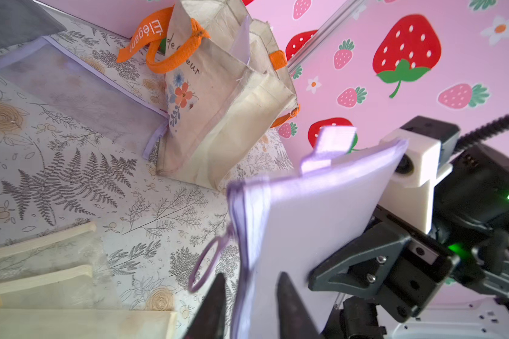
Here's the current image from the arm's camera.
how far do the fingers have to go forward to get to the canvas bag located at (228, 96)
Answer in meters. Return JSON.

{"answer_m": 0.247}

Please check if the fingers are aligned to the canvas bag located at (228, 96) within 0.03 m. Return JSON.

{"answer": false}

